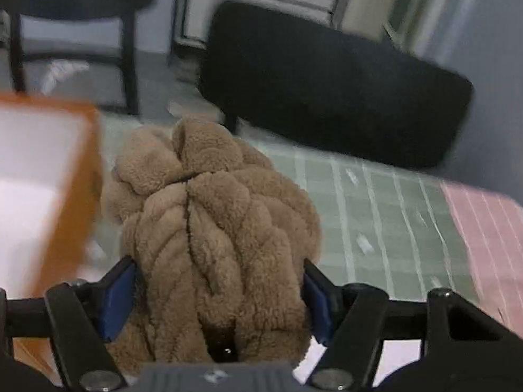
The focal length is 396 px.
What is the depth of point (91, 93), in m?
1.739
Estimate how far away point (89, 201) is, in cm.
34.5
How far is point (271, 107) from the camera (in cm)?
56.7
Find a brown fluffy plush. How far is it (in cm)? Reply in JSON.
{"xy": [219, 234], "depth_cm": 12.6}
